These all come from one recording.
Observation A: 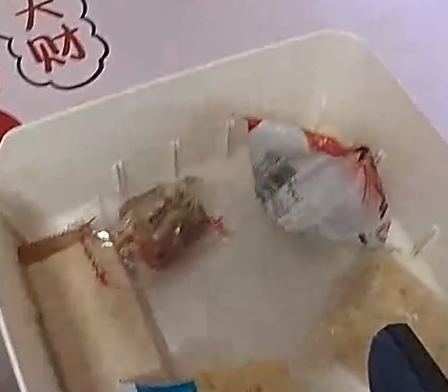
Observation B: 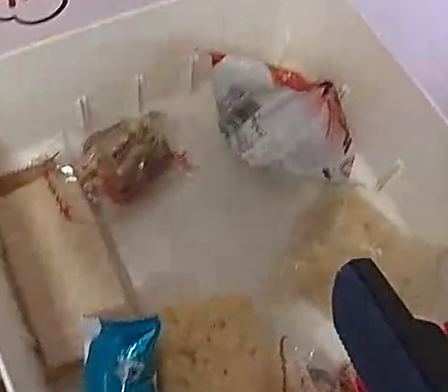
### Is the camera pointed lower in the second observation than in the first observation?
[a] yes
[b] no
a

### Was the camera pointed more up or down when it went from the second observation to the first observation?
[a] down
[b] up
b

